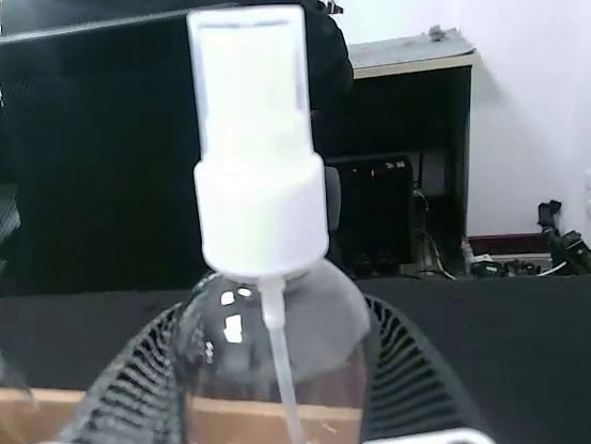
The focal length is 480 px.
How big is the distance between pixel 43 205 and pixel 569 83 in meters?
1.36

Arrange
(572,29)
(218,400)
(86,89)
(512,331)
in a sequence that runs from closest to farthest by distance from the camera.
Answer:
(218,400) → (512,331) → (86,89) → (572,29)

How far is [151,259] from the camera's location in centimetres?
50.9

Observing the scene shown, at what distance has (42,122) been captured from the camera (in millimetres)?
423

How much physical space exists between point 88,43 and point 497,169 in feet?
4.50

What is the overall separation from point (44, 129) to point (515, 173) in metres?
1.40

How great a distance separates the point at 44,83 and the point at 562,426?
41.8 cm

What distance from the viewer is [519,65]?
136.3cm

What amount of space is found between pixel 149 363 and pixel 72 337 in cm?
24.2

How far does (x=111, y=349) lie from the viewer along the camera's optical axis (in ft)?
0.97

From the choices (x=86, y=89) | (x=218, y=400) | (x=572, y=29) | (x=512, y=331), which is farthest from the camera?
(x=572, y=29)

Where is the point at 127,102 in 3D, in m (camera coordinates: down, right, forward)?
(-0.100, -0.141, 0.413)

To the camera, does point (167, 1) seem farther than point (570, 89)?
No

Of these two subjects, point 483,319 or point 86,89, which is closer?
point 483,319

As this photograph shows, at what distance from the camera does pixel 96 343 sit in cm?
30.2

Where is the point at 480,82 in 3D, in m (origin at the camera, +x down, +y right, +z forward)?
(-0.403, 0.536, 1.411)

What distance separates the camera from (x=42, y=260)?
0.52m

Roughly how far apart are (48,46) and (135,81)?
6.5cm

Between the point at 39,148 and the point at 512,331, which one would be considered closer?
the point at 512,331

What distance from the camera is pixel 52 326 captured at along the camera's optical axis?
0.33m

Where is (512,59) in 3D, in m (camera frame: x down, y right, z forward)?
(-0.454, 0.607, 1.362)

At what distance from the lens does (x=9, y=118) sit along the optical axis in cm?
42.4

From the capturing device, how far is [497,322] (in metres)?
0.26
